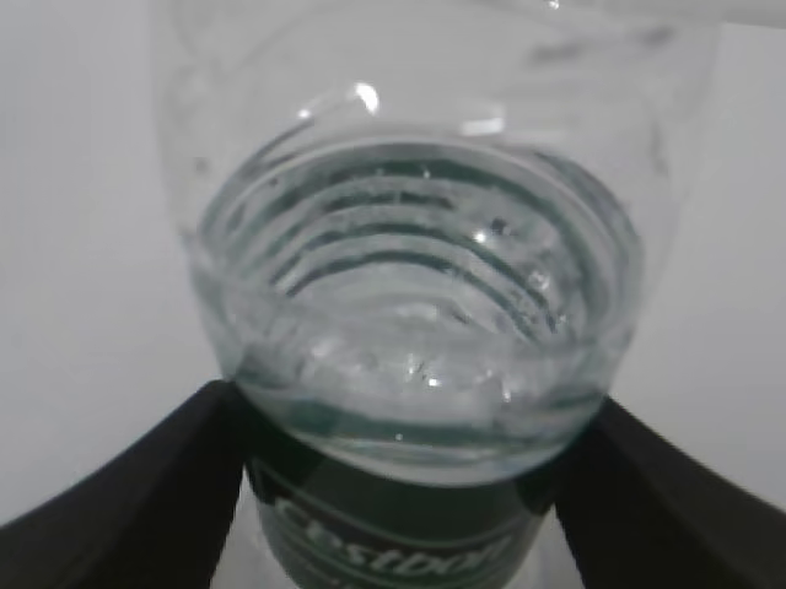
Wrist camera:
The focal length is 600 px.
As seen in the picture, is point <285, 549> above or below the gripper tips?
below
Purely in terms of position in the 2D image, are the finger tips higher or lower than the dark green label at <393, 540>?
higher
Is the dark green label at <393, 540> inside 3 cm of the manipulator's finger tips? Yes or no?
no
